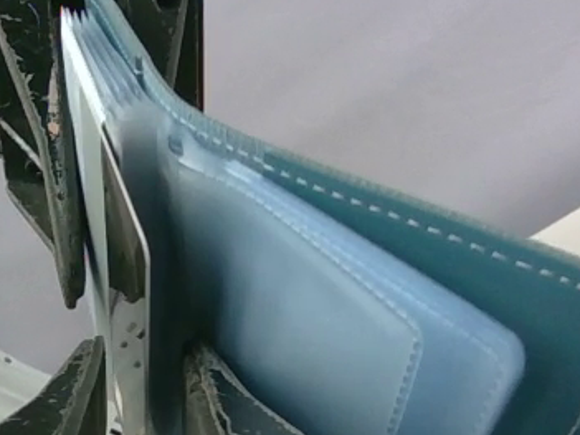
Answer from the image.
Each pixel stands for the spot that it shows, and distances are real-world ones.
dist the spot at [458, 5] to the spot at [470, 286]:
63 centimeters
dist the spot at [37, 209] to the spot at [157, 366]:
9 centimeters
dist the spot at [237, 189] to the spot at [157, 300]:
3 centimeters
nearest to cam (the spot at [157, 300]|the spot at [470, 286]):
the spot at [470, 286]
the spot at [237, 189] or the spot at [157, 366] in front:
the spot at [237, 189]
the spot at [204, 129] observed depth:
13 centimeters
